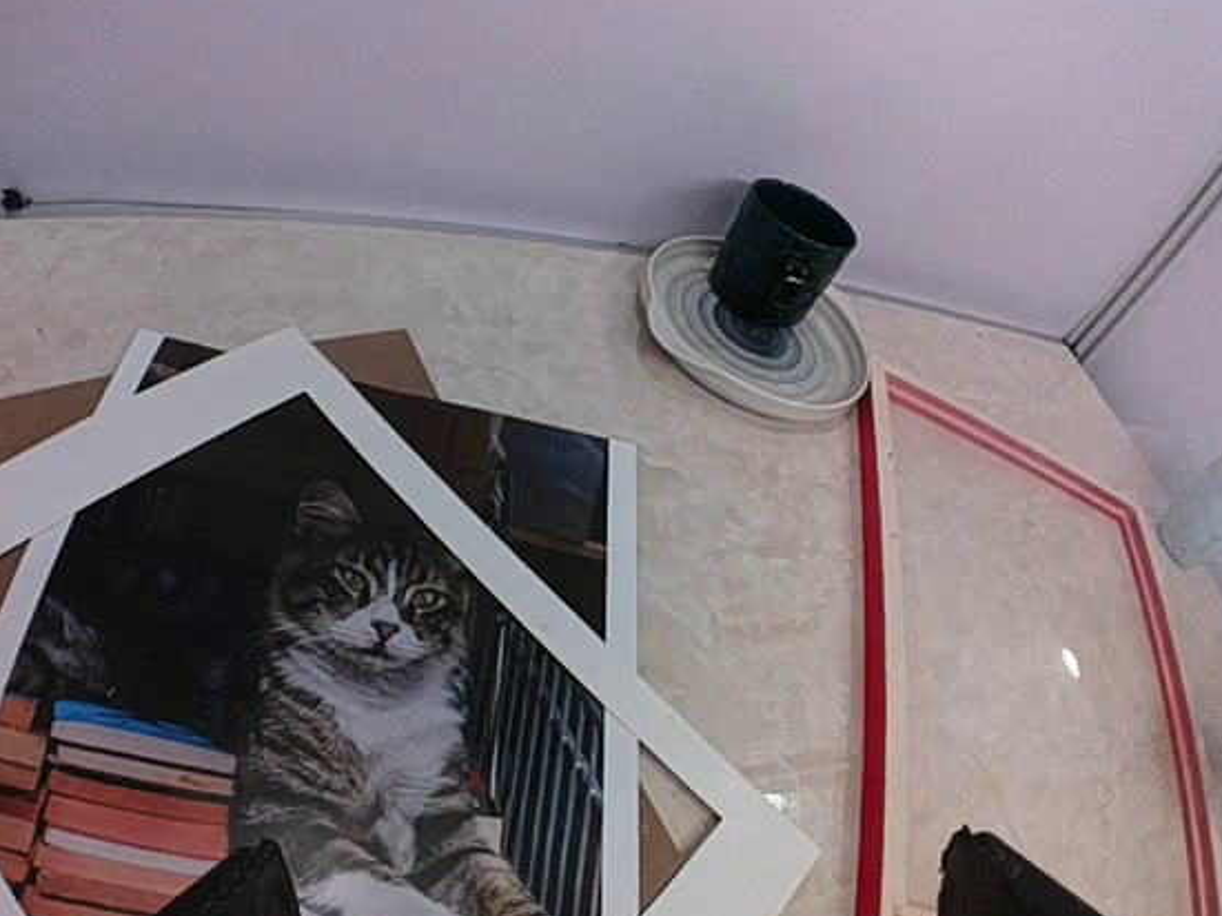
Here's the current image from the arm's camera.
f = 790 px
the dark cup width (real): 3.2 inches
